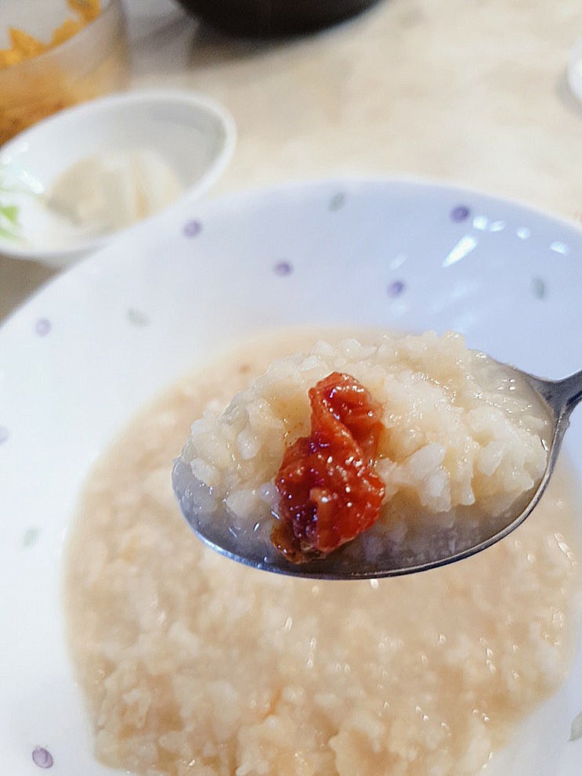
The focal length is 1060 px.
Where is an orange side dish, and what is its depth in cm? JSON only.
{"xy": [330, 472], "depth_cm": 15.8}
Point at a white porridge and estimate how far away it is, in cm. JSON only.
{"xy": [417, 438], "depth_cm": 16.6}
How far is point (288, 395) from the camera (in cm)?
17.2
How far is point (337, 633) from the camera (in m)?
0.198
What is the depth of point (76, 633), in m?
0.203
